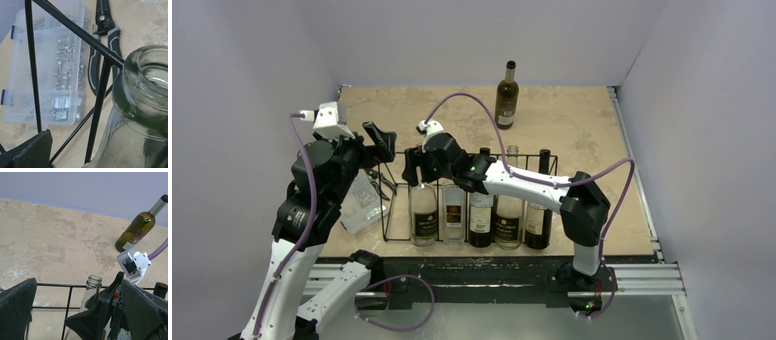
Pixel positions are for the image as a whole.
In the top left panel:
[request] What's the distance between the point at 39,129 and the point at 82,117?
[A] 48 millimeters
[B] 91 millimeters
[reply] B
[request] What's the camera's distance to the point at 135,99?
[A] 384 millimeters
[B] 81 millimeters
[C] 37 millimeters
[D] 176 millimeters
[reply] B
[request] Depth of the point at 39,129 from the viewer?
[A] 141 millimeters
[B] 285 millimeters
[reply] B
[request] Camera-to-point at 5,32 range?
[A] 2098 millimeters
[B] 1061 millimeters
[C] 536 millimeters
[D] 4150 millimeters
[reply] C
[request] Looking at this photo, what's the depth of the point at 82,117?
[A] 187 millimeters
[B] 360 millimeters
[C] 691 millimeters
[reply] B
